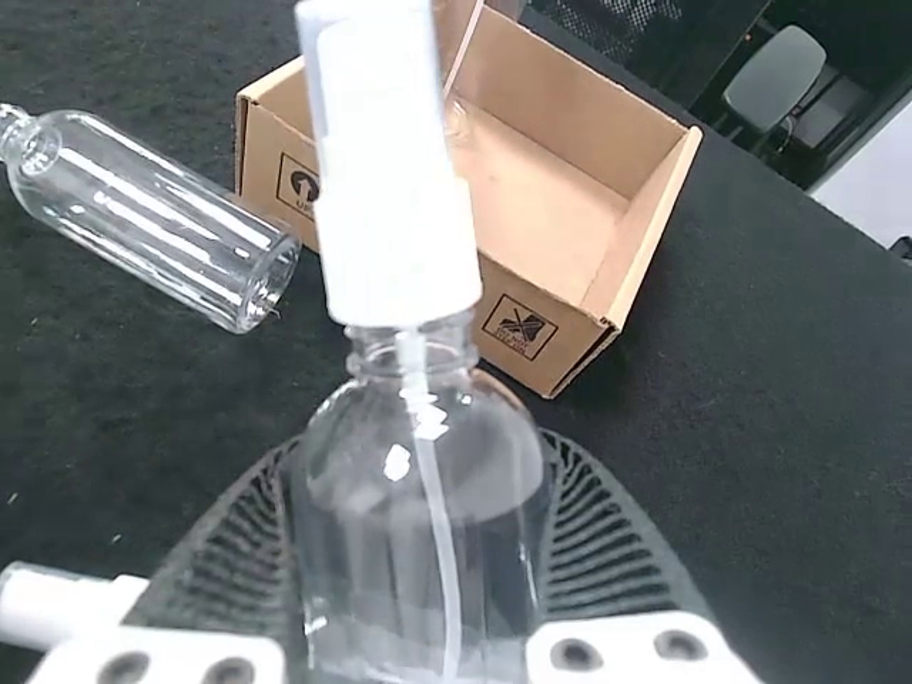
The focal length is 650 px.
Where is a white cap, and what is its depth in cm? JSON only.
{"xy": [394, 205], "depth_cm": 10.8}
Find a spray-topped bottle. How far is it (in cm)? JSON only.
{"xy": [416, 476], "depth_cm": 11.1}
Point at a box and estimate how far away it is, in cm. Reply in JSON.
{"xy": [574, 167], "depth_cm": 35.1}
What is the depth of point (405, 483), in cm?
11.1
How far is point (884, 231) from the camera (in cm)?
158.1
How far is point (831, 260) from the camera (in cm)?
37.0
